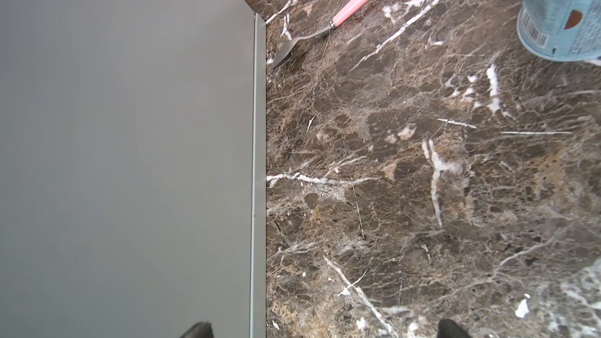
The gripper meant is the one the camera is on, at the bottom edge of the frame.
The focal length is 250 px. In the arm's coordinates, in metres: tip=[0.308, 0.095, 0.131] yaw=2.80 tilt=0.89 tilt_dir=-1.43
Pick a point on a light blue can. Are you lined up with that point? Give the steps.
Light blue can: at (581, 16)
Spot straight below the gripper: (398, 302)
Offset right in the picture ≈ 0.132 m
Offset up in the picture ≈ 0.157 m
Picture right, in the arm's axes = (cos(yaw), sin(yaw)) = (cos(2.80), sin(2.80)) = (-0.942, 0.335)
Picture up, in the arm's axes = (-sin(yaw), cos(yaw)) = (-0.335, -0.942)
Move = offset right × picture right + offset up × picture up = 0.132 × (-0.942, 0.335) + 0.157 × (-0.335, -0.942) = (-0.177, -0.104) m
Target = tip + move = (0.308, 0.095) + (-0.177, -0.104) = (0.131, -0.009) m
Length of the move = √((-0.177)² + (-0.104)²) = 0.205 m
Lined up (within 0.02 m)? 0.205 ≥ 0.02, so no
